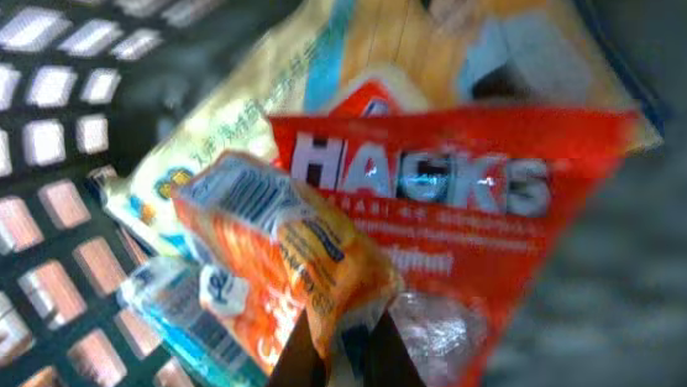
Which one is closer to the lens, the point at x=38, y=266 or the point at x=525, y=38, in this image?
the point at x=525, y=38
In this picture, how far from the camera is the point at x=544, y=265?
18.2 cm
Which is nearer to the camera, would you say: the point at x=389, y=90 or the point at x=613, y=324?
the point at x=389, y=90
